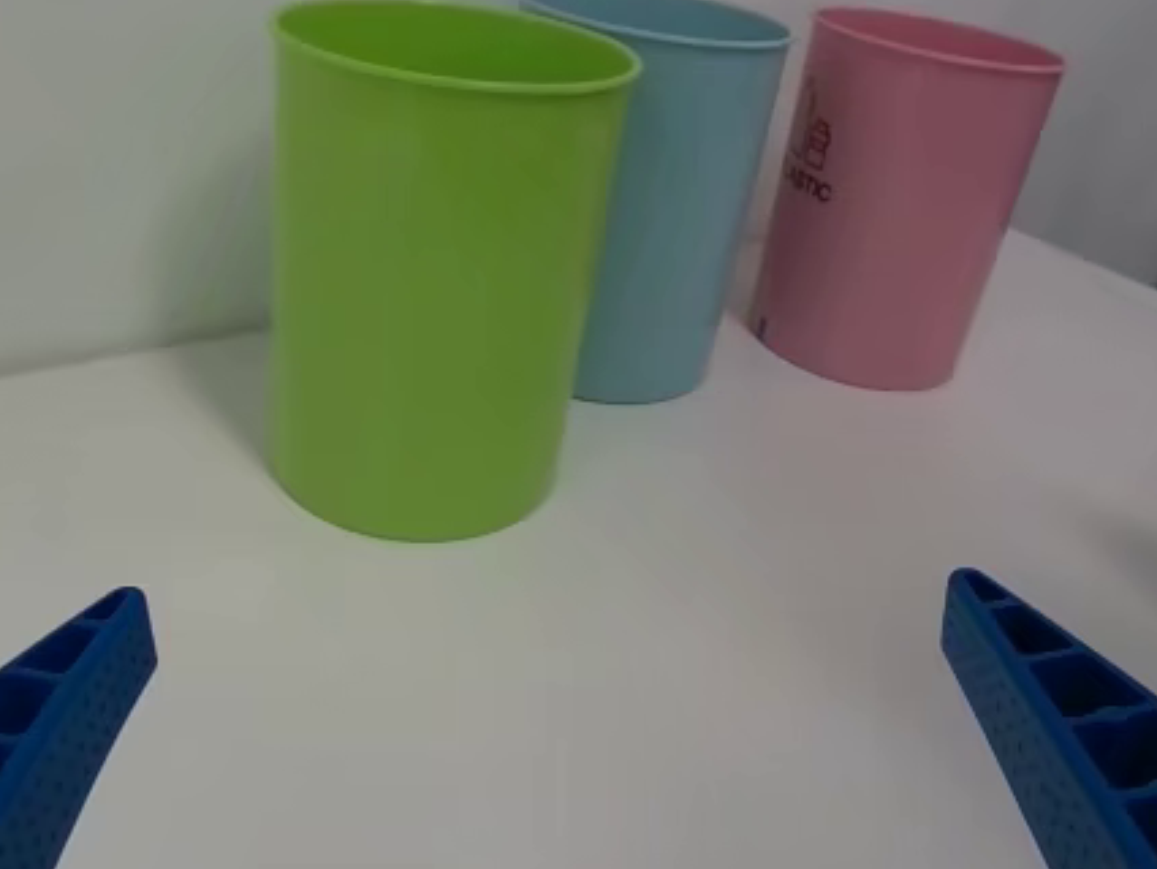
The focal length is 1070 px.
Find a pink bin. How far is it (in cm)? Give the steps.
Location: (897, 196)
Endpoints: (781, 178), (1007, 227)
Size in the image = sqrt((1007 - 781)**2 + (227 - 178)**2) = 231 px
Actual size ~ 13.7 cm
Distance = focal length * actual size / size in the image = 1070 * 13.7 / 231 = 63.5 cm
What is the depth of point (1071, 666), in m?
0.128
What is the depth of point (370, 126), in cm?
39.1
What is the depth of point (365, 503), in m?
0.465
